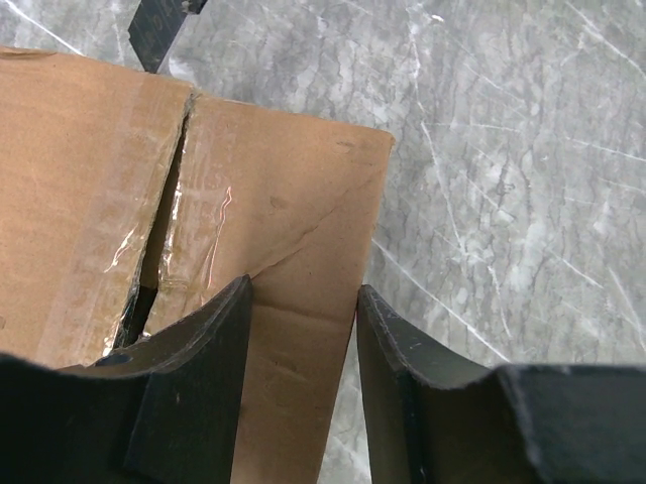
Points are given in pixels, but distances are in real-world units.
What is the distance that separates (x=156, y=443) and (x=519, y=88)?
30.5cm

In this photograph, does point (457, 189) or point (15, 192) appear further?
point (457, 189)

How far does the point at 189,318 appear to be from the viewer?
0.339 feet

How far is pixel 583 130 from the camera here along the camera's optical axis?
27.2 centimetres

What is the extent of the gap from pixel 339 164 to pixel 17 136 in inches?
4.82

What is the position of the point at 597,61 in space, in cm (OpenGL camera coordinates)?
(19.9, 13.3, -28.2)

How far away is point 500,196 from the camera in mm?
261

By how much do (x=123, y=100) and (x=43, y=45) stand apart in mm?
179

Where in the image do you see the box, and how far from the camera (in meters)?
(252, 202), 0.149 meters

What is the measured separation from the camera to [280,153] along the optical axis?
151mm

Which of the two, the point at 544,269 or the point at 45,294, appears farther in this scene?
the point at 544,269

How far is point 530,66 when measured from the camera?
11.00 inches

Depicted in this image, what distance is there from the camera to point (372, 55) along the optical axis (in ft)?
0.90

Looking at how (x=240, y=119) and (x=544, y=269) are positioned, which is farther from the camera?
(x=544, y=269)

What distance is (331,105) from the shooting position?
0.876 ft

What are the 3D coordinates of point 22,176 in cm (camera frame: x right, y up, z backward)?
(-11.1, 2.5, -14.5)

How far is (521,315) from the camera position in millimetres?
248

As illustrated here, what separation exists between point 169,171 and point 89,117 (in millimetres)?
37
